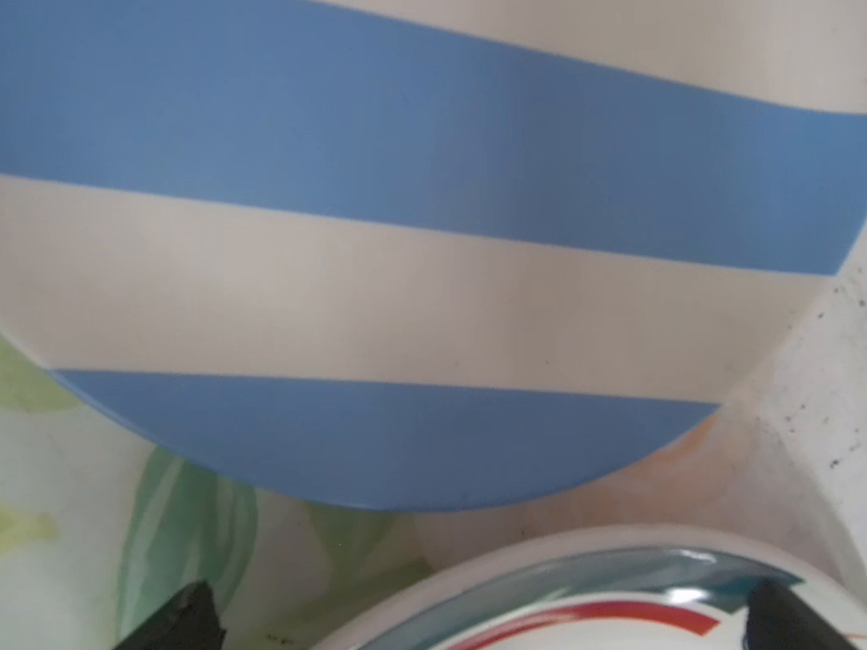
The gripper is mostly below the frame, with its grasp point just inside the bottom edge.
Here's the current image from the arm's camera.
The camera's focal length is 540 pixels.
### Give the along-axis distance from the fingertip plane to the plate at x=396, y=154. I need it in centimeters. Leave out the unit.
4

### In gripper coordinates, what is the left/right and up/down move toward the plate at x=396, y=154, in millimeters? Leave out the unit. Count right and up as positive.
[-16, 66]

